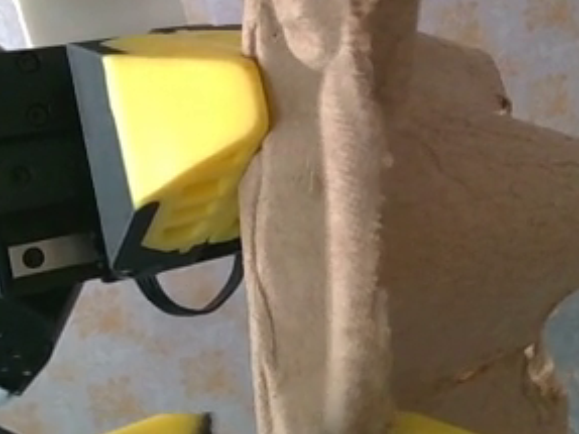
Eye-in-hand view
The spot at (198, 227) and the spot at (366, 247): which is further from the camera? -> spot at (198, 227)
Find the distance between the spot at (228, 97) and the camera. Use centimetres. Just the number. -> 15.8
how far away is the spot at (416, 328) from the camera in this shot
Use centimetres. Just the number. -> 10.1
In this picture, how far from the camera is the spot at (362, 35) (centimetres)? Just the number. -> 8.4
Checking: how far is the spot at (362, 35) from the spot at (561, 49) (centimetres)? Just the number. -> 75.5
